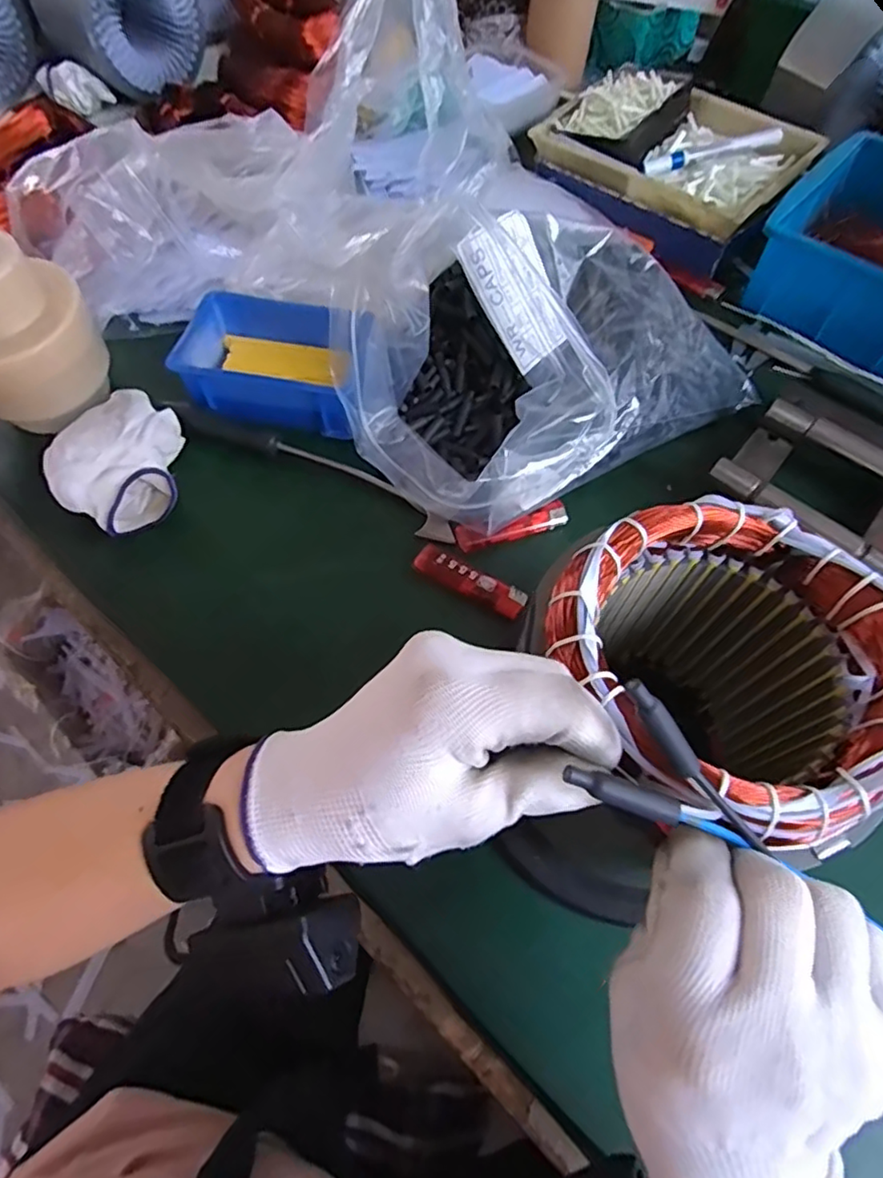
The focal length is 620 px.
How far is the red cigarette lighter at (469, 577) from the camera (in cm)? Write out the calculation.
Edges: (417, 554), (523, 611)
Actual span across the line of sight ≈ 8.4 cm
Apparent span = √((523 − 417)² + (611 − 554)²) = 120 px
Distance from the camera = focal length × actual span ÷ apparent span = 620 × 8.4 ÷ 120 = 43.4 cm
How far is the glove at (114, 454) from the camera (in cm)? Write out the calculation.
Edges: (114, 391), (113, 537)
Actual span across the line of sight ≈ 10.8 cm
Apparent span = √((114 − 113)² + (537 − 391)²) = 146 px
Distance from the camera = focal length × actual span ÷ apparent span = 620 × 10.8 ÷ 146 = 45.9 cm
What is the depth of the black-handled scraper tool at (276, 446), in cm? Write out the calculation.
Edges: (163, 402), (454, 538)
Actual span across the line of sight ≈ 24.8 cm
Apparent span = √((454 − 163)² + (538 − 402)²) = 321 px
Distance from the camera = focal length × actual span ÷ apparent span = 620 × 24.8 ÷ 321 = 47.9 cm
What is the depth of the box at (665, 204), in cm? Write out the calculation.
Edges: (574, 99), (757, 237)
Actual span across the line of sight ≈ 23.4 cm
Apparent span = √((757 − 574)² + (237 − 99)²) = 229 px
Distance from the camera = focal length × actual span ÷ apparent span = 620 × 23.4 ÷ 229 = 63.4 cm
